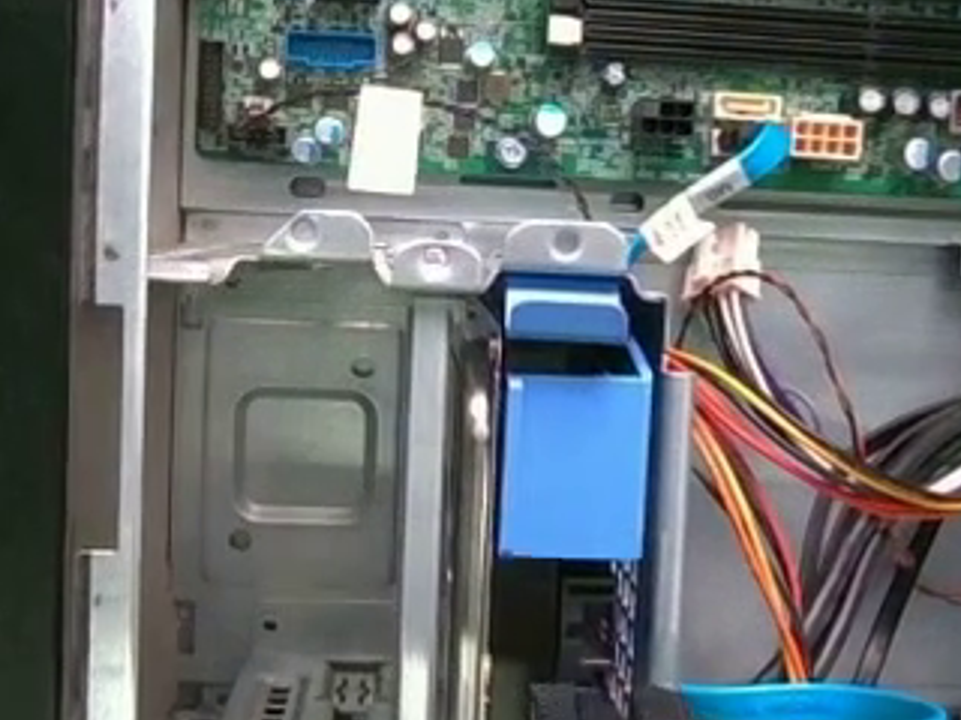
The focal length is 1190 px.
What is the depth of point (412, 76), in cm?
30.1
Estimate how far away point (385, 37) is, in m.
0.300
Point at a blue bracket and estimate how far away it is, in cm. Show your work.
Pixel: (578, 421)
Edge pixels: (574, 559), (579, 280)
Apparent size = sqrt((579 - 574)**2 + (559 - 280)**2) = 279 px
Real size ~ 4.0 cm
Distance = focal length * real size / apparent size = 1190 * 4.0 / 279 = 17.1 cm
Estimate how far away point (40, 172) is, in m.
0.144
